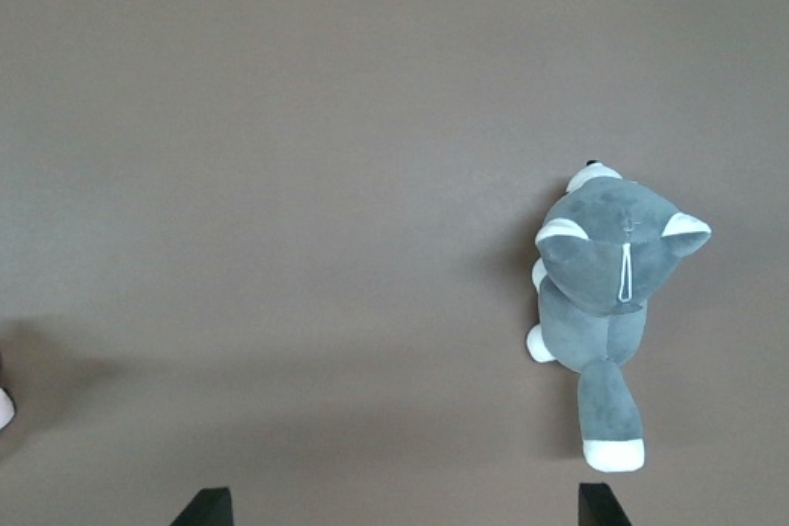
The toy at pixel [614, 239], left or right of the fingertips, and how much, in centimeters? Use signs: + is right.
15

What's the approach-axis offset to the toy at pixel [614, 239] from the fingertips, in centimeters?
30

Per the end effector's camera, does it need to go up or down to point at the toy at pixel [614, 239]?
up

